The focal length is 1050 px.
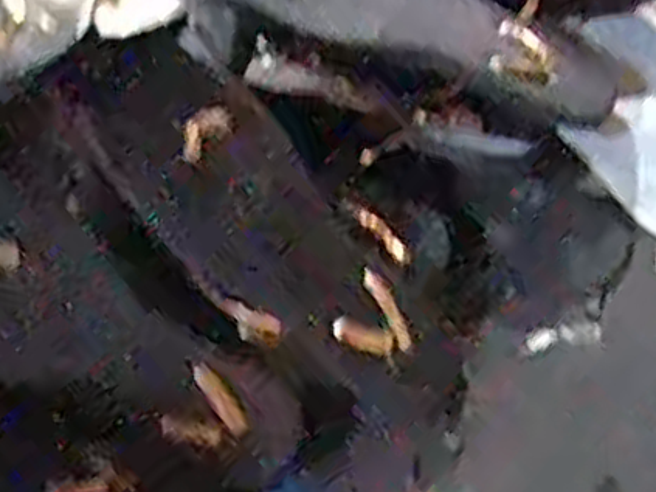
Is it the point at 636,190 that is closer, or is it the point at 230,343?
the point at 230,343

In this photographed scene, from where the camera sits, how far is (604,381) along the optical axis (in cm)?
56.9

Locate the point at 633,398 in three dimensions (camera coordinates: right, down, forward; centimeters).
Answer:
(16.4, 8.2, 56.0)

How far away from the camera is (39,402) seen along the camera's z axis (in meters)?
0.528

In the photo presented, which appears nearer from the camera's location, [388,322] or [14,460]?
[14,460]

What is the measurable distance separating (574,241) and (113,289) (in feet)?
0.866

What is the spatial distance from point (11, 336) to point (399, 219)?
22.5 cm

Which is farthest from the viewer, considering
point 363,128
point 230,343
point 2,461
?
point 363,128

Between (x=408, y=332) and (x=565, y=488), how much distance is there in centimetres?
11.5

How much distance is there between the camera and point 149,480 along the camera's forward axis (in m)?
0.540

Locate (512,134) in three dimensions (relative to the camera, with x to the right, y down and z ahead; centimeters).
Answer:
(11.2, -6.8, 63.8)

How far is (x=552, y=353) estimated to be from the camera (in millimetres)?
585

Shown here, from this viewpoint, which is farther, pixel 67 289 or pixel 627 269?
pixel 627 269

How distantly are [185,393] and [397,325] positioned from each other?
0.388ft

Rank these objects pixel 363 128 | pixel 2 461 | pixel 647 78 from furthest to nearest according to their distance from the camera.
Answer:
pixel 647 78 > pixel 363 128 > pixel 2 461

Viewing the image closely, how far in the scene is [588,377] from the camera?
22.53 inches

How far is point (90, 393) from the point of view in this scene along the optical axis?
540 millimetres

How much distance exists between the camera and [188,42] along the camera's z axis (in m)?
0.569

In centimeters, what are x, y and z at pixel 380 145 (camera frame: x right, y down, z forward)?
(3.1, -6.0, 62.8)

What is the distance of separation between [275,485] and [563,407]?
0.160m

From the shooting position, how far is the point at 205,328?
56.5cm

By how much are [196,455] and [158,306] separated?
0.080 meters

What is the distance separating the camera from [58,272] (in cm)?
54.3
